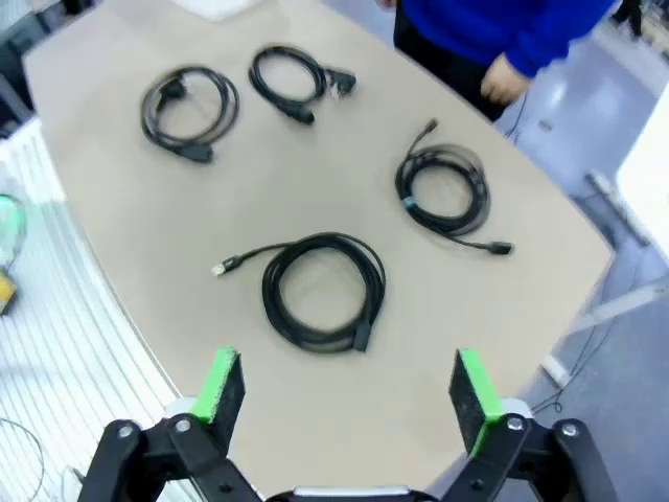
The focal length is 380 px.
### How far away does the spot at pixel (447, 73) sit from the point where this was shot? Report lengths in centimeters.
86.2 cm

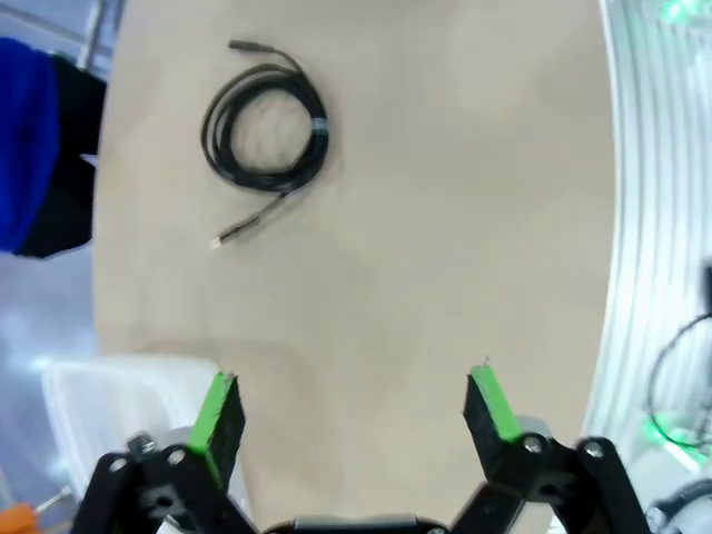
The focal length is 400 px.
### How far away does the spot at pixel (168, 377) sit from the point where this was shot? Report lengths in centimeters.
32.9 cm

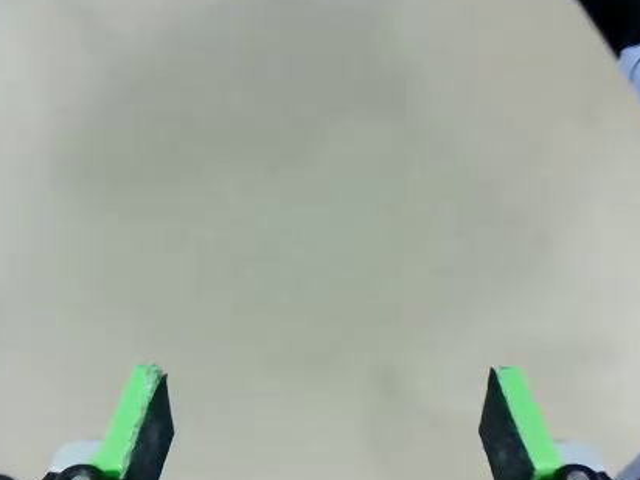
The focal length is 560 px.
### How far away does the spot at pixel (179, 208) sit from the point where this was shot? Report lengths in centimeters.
36.3 cm

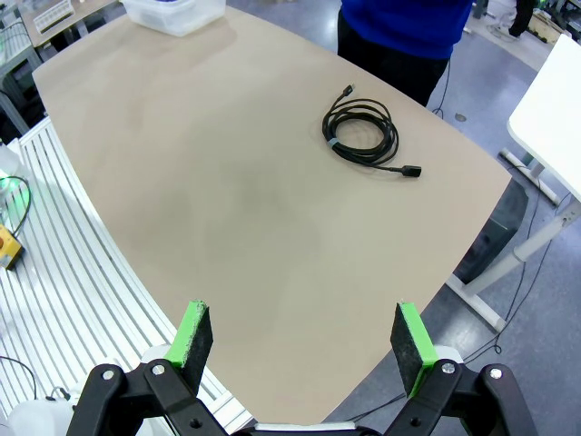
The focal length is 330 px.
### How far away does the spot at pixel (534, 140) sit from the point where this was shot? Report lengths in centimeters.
58.7 cm

